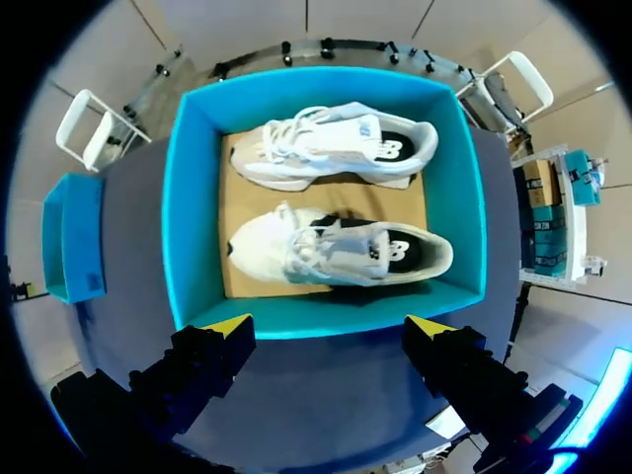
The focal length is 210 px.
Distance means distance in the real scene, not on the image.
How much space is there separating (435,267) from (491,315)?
321mm

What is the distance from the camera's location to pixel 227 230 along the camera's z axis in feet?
1.014

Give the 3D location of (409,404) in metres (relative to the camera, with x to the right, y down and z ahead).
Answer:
(0.184, 0.374, 0.348)

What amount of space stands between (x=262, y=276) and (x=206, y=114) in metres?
0.256

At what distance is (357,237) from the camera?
0.755 ft

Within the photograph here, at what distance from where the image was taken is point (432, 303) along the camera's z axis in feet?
0.710

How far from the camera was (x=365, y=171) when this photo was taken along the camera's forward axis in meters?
0.250

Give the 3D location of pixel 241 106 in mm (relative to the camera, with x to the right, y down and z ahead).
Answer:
(-127, -197, 232)

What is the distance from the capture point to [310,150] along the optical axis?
0.223 metres

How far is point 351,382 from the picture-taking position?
335mm

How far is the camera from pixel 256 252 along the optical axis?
24.8 cm

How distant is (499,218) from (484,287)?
27.1 centimetres

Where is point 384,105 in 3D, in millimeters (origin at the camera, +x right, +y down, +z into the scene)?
(84, -212, 262)

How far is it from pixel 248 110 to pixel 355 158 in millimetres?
185

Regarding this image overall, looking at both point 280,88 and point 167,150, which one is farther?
point 167,150

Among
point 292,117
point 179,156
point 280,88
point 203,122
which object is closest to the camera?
point 179,156

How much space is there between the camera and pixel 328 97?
242 millimetres

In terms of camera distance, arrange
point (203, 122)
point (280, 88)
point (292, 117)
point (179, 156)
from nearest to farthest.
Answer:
point (179, 156)
point (280, 88)
point (203, 122)
point (292, 117)

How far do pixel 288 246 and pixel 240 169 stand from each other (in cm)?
13.5

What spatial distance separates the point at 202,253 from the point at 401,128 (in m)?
0.332

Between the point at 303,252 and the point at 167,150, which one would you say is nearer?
the point at 303,252

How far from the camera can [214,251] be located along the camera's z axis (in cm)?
29.0

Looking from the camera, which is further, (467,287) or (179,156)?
(467,287)
